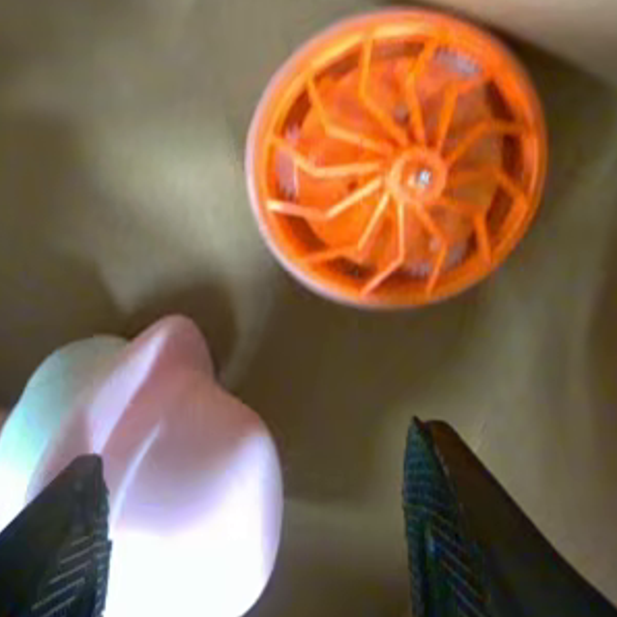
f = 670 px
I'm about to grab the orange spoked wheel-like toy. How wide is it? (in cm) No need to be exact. 5 centimeters.
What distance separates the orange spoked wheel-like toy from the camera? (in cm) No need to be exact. 11 centimeters.
